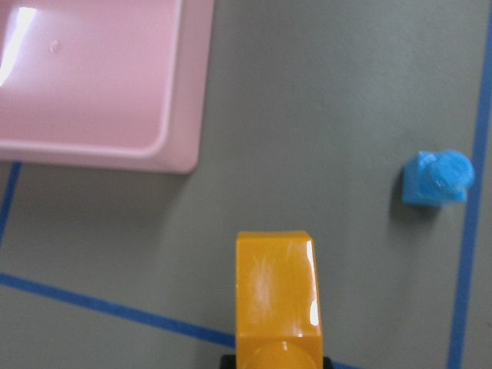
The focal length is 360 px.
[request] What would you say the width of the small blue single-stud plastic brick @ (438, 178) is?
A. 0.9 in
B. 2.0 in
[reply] B.
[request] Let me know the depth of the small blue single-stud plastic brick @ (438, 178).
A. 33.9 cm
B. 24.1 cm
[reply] B.
